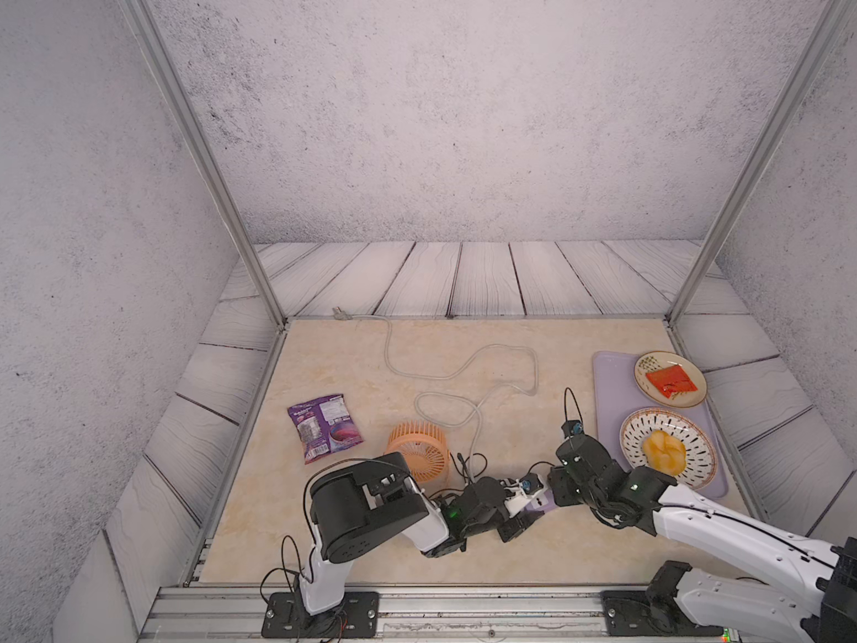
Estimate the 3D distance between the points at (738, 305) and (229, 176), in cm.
121.4
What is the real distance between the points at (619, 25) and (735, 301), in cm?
64.8
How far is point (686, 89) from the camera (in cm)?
81.7
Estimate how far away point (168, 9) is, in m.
0.72
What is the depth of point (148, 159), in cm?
74.8
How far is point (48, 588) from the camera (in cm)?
56.2
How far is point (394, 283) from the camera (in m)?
1.18
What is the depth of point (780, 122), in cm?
83.3
